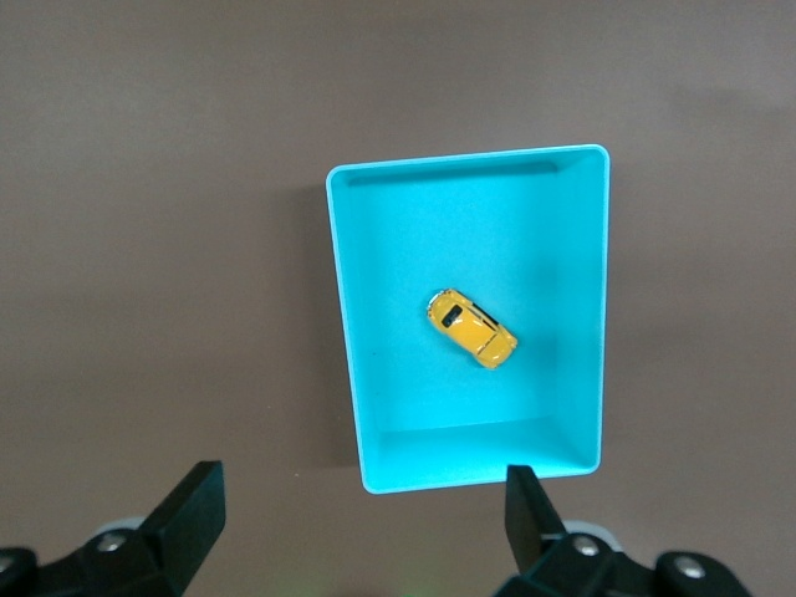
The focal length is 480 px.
Operator: to reach the bin near (345,322) the gripper should move how much each direction in its frame
Answer in a sentence.
Robot: Go 3.7 centimeters to the left, 0.8 centimeters up and 27.3 centimeters forward.
Operator: Work out how far left or right the car near (473,330) is from the claw. Tell me briefly.
Robot: 9.0 centimeters to the right or so.
Operator: How far in front of the tool tip does the car near (473,330) sit along the tool axis, ignoring sideways offset? Tell me briefly.
Robot: The car near (473,330): 34.5 centimeters.
